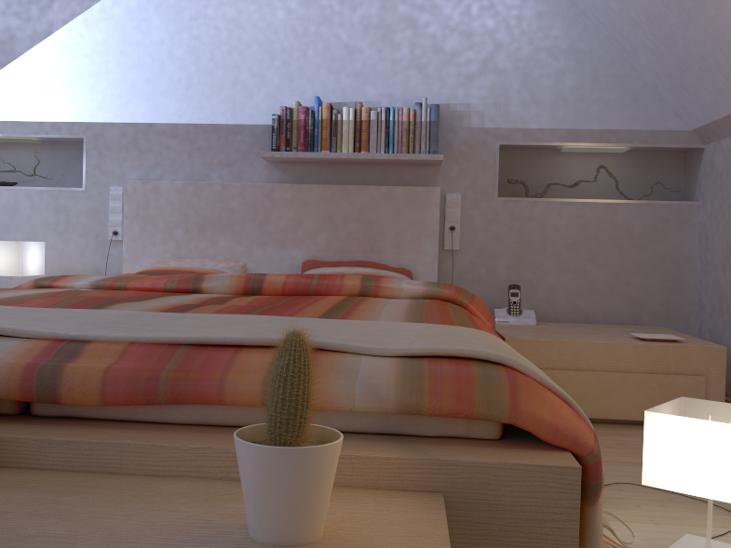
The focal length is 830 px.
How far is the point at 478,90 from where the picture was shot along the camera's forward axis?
427 centimetres

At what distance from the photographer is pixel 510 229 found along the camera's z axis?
428cm

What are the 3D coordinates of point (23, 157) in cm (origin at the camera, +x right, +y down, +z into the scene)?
(-199, -68, 471)

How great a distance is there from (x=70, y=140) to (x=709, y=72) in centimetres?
332

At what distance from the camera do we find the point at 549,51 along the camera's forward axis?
424 cm

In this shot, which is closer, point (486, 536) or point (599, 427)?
point (486, 536)

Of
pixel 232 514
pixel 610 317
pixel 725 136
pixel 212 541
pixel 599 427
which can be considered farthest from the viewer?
pixel 610 317

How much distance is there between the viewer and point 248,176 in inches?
171

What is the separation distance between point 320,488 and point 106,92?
3789mm

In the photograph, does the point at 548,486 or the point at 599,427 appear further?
the point at 599,427

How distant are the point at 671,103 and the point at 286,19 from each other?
78.7 inches

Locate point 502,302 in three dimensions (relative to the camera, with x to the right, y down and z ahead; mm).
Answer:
(703, 148, 4295)

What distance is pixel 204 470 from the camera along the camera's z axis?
4.31 ft

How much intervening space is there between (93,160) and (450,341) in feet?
10.9

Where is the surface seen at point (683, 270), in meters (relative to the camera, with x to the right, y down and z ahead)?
(1.60, -0.02, 4.24)

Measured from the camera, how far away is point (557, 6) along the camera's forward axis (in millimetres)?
4232

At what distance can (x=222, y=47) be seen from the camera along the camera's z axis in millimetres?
4328

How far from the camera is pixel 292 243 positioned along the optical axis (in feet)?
13.9

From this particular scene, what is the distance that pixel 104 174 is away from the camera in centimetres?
438

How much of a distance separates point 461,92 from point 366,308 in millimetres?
2074

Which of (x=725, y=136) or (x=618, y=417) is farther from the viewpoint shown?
(x=725, y=136)

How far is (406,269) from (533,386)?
2.77 metres

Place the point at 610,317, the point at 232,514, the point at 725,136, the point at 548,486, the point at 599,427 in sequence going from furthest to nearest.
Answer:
the point at 610,317 → the point at 725,136 → the point at 599,427 → the point at 548,486 → the point at 232,514
